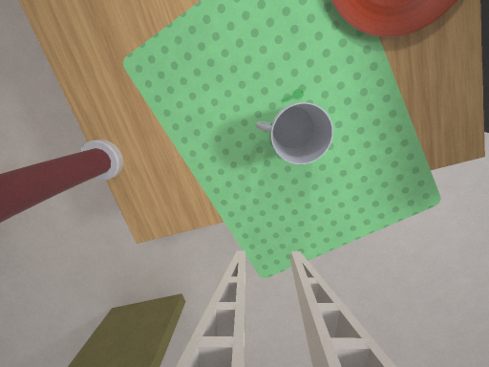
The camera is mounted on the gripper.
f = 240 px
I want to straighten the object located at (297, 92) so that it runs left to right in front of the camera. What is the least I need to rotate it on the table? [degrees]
Roughly 23°
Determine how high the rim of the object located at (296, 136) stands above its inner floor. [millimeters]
Roughly 122 mm
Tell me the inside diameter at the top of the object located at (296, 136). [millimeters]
Roughly 92 mm
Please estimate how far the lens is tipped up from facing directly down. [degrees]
Roughly 18°
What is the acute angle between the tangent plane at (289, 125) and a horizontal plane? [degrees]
Roughly 0°
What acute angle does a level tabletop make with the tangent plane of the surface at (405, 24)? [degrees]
Roughly 17°
